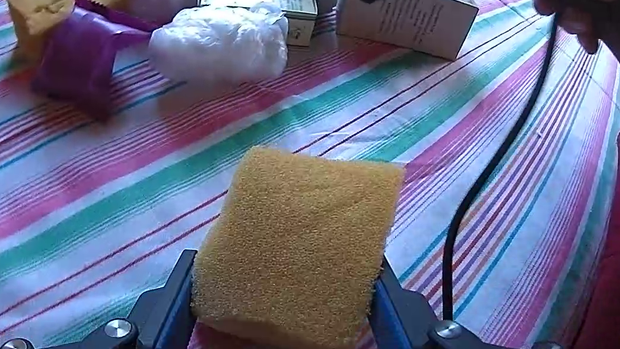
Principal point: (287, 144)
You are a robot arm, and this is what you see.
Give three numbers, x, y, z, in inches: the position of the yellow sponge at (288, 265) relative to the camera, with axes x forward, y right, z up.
[4.1, 0.1, -1.2]
